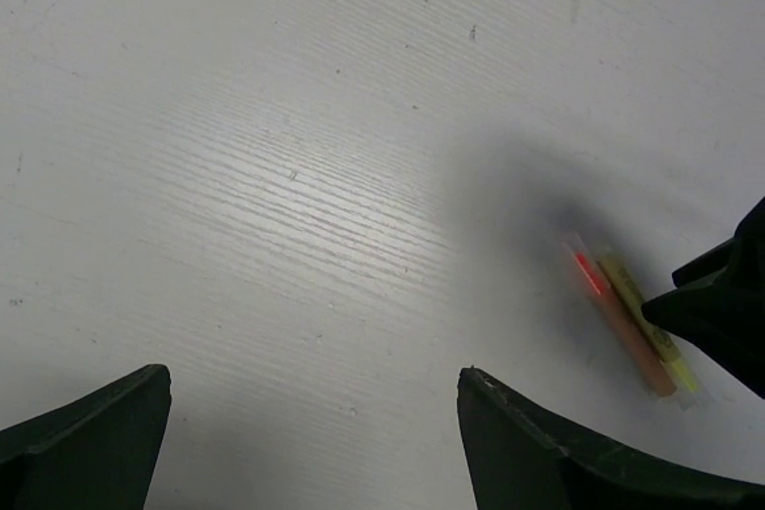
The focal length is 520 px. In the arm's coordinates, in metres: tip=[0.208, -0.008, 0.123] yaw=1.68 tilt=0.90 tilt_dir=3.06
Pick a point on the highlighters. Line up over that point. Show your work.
Highlighters: pixel (632, 335)
Going straight down, the gripper lands at: (268, 350)
Offset right in the picture: about 0.207 m
Offset up in the picture: about 0.005 m
Picture right, in the arm's axes = (cos(yaw), sin(yaw)) = (cos(1.68), sin(1.68)) = (-0.109, 0.994)
Picture up, in the arm's axes = (-sin(yaw), cos(yaw)) = (-0.994, -0.109)
Move = offset right * picture right + offset up * picture up = 0.207 * (-0.109, 0.994) + 0.005 * (-0.994, -0.109) = (-0.028, 0.205) m
Goal = tip + move = (0.208, -0.008) + (-0.028, 0.205) = (0.180, 0.197) m
Distance to move = sqrt((-0.028)^2 + 0.205^2) = 0.207 m
Lined up to begin with (within 0.02 m)? 0.207 >= 0.02, so no
